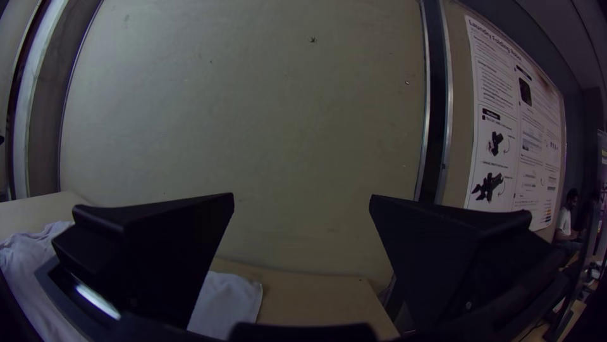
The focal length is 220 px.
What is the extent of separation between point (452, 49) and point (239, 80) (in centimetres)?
71.7

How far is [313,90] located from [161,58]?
1.696 ft

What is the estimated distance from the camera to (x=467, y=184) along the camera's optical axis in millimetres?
561

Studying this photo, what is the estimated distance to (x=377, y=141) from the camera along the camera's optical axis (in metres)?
0.578

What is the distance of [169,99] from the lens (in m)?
0.567

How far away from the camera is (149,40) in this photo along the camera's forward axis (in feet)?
1.863

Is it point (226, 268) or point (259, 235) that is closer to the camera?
point (226, 268)

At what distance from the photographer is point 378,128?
0.580 m

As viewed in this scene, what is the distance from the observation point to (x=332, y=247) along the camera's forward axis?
0.558 metres

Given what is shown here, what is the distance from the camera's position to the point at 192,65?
57.4 centimetres

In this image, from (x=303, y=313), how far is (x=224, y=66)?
668 mm

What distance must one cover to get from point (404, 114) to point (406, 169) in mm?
161

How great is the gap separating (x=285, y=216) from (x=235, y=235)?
15.5 cm

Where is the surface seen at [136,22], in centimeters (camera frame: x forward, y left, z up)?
(56.8, 65.5, 48.3)

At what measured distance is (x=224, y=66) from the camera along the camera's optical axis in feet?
1.898

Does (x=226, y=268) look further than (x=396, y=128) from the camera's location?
No

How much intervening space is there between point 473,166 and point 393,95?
37.8 cm

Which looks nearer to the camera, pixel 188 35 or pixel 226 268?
pixel 226 268

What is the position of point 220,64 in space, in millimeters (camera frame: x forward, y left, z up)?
(578, 241, 234)

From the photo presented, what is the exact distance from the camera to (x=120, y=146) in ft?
1.809

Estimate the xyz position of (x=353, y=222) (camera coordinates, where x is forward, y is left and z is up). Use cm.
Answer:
(56.4, -14.0, -21.6)
